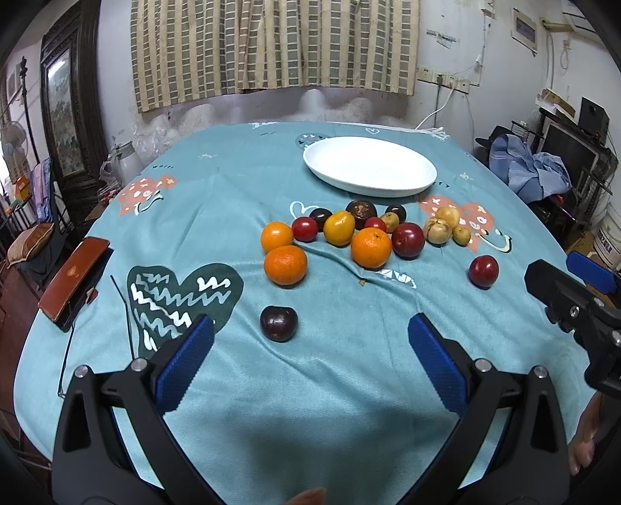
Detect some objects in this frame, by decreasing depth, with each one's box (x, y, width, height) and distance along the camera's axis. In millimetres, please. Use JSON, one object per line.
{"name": "metal kettle", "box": [108, 141, 37, 46], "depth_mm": 753}
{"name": "white oval plate", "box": [303, 137, 134, 61], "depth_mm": 451}
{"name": "dark purple plum", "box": [309, 208, 23, 24], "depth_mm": 299}
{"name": "yellow fruit", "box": [435, 206, 25, 23], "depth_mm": 296}
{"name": "yellow fruit", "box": [380, 212, 20, 21], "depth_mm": 295}
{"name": "red cherry tomato", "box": [364, 217, 23, 15], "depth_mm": 285}
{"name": "yellow fruit", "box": [453, 226, 18, 20], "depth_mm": 283}
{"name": "red cherry tomato", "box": [291, 216, 27, 26], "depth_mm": 282}
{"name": "yellow fruit", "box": [423, 218, 29, 27], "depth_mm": 276}
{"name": "yellow fruit", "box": [323, 211, 33, 36], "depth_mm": 272}
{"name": "red cherry tomato", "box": [468, 255, 31, 33], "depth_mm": 221}
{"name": "dark purple plum", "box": [260, 306, 38, 37], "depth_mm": 188}

